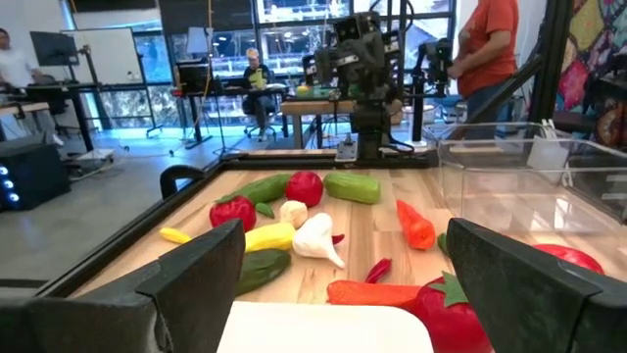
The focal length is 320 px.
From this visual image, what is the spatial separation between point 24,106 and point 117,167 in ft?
3.650

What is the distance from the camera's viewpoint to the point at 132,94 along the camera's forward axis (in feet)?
14.328

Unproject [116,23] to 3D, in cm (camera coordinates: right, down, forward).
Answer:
(-271.9, -212.6, 426.1)

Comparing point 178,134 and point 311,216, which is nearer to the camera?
point 311,216

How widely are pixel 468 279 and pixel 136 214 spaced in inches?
117.40

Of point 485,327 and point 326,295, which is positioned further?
point 326,295

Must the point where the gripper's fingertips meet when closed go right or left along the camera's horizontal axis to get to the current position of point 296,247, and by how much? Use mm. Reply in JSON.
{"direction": "left", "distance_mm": 36}

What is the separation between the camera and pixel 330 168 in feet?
2.521

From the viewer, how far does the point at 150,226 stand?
524 millimetres

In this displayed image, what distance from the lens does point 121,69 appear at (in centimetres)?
409.7

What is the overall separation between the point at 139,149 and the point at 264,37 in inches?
89.46

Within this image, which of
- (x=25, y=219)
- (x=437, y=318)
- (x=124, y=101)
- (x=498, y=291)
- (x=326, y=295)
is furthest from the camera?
(x=124, y=101)

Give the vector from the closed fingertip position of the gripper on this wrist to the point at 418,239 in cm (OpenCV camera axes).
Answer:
(12.6, 6.0, 31.1)

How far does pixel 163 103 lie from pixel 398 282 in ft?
15.501

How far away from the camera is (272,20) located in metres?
3.862

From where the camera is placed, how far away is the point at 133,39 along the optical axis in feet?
13.262

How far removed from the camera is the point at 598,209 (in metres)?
0.436

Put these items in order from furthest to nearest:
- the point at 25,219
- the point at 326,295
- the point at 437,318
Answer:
1. the point at 25,219
2. the point at 326,295
3. the point at 437,318

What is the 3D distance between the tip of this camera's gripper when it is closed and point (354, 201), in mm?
479

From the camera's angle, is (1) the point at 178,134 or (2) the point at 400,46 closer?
(2) the point at 400,46

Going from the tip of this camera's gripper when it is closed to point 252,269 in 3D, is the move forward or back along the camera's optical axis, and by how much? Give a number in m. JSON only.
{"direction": "forward", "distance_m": 0.258}

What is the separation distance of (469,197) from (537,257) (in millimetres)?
405

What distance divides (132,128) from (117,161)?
719 mm

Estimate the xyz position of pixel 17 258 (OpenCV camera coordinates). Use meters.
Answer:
(-1.985, 0.521, 2.086)

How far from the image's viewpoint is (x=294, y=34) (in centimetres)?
388.7

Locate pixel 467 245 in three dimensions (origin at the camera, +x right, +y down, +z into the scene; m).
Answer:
(0.045, 0.020, 0.094)

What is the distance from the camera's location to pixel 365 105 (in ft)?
2.311
